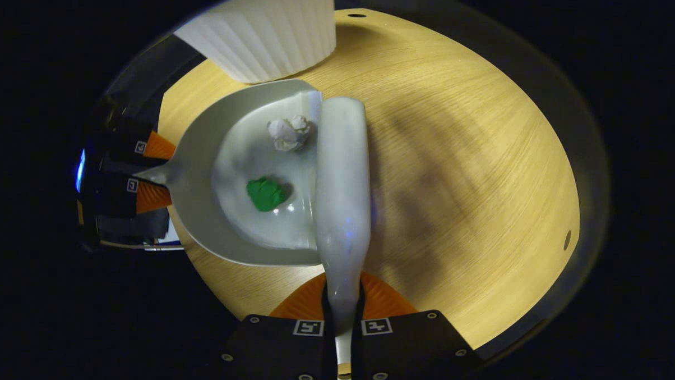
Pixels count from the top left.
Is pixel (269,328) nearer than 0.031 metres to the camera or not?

nope

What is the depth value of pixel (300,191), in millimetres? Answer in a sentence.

Pixel (300,191) is at a depth of 188 millimetres.

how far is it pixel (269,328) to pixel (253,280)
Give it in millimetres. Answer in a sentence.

Pixel (253,280) lies at a distance from pixel (269,328) of about 174 millimetres.

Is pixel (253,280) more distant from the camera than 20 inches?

nope

